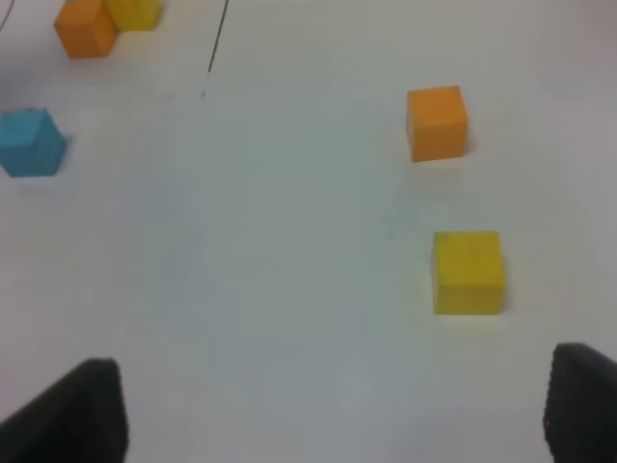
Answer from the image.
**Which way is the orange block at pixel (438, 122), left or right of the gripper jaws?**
right

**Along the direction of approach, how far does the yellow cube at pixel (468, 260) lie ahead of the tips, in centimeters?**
21.1

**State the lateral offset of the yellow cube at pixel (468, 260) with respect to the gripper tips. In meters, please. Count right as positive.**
0.097

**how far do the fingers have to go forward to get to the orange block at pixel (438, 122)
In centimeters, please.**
31.4

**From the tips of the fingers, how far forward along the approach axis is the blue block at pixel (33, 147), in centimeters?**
32.9

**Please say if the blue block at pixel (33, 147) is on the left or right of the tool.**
left

